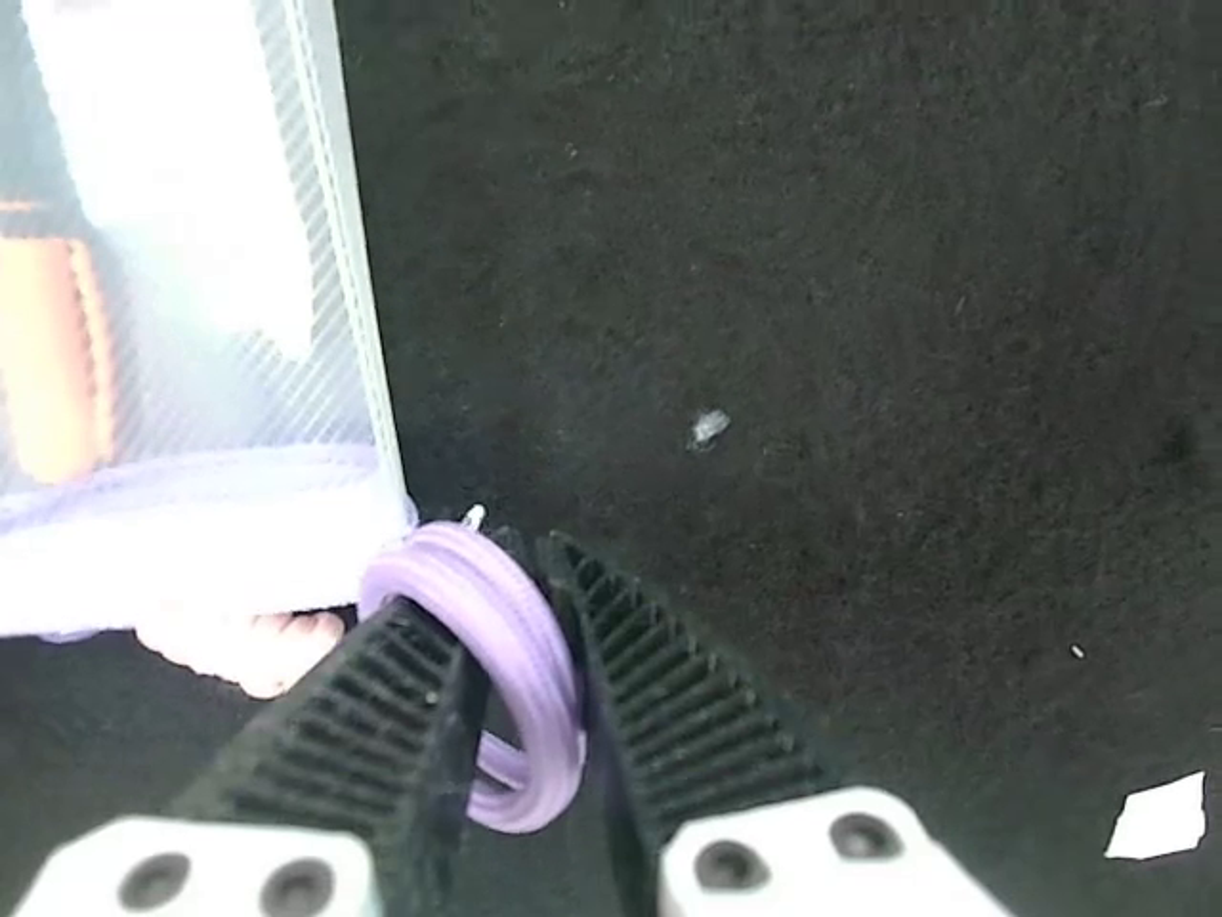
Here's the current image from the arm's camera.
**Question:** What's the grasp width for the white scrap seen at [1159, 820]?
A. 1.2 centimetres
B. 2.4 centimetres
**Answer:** B

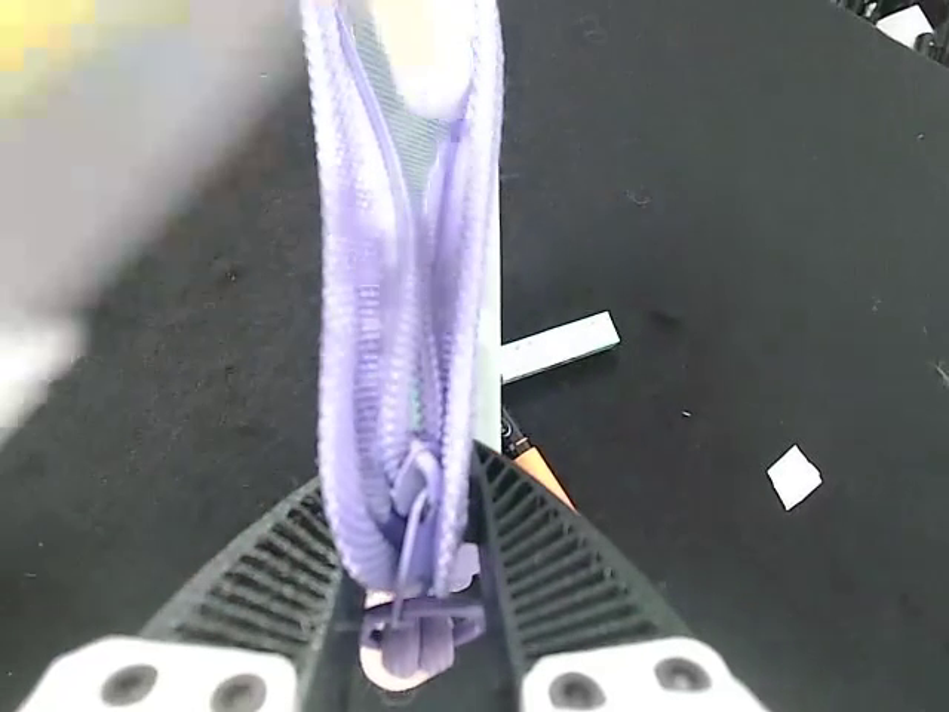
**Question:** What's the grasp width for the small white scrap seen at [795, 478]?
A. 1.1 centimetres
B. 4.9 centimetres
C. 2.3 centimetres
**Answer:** C

